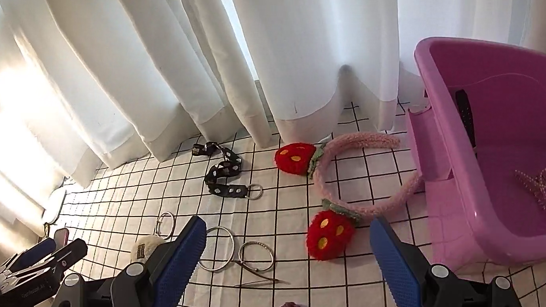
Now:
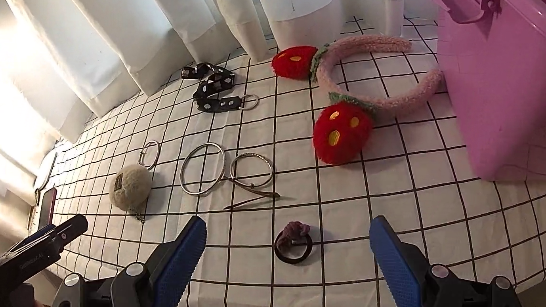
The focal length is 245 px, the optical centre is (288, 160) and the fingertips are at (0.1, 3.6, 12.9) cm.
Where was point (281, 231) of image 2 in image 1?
out of view
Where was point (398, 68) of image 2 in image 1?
[385, 167]
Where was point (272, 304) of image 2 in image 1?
out of view
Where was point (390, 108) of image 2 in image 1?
[371, 216]
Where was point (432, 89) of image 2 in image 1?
[410, 193]
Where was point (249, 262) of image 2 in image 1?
out of view
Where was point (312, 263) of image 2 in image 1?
out of view
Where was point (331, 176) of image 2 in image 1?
[319, 267]
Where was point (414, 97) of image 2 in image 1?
[392, 205]
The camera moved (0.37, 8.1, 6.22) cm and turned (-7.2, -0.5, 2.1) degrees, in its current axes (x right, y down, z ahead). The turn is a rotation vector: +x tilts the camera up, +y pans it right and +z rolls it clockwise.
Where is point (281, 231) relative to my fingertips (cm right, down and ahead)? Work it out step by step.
In image 1: out of view, so can't triangulate
Depth by eye ~ 21.9 cm
Right of the camera ~ -0.6 cm
Down from the camera ~ 6.6 cm
From the fingertips = (right, down, depth) - fingertips = (-0.6, 6.6, 21.9) - (0.1, 3.6, 12.9) = (-0.7, 3.0, 9.0) cm
Between the fingers? no
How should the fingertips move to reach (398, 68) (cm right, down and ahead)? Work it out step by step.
In image 1: (385, 167)
Lens distortion: too large to triangulate
Depth by eye ~ 28.1 cm
Right of the camera ~ 14.5 cm
Down from the camera ~ -12.1 cm
From the fingertips = (right, down, depth) - fingertips = (14.5, -12.1, 28.1) - (0.1, 3.6, 12.9) = (14.4, -15.7, 15.2) cm
Between the fingers? no
